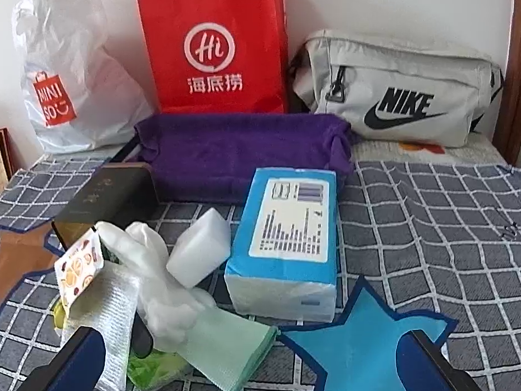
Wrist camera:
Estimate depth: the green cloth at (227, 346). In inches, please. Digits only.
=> 10
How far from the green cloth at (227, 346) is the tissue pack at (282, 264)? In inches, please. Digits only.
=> 3
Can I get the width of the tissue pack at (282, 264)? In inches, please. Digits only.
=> 3
